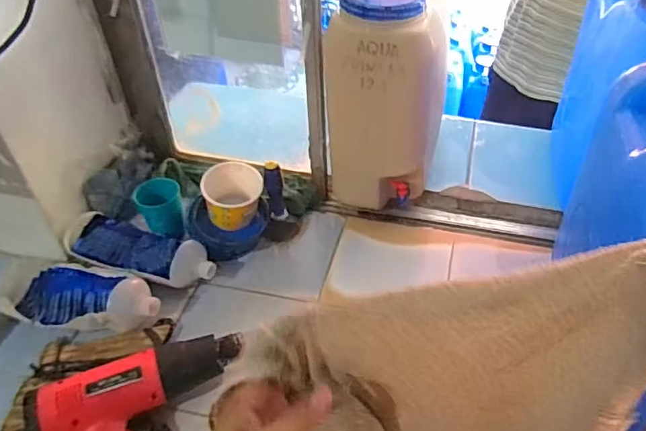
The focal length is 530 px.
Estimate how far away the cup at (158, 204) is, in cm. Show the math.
Edge pixels: (158, 176), (158, 235)
Actual size ≈ 10.1 cm
Size in pixels = 235 - 176 = 59 px
Distance = focal length × actual size / size in pixels = 530 × 10.1 / 59 = 90.7 cm
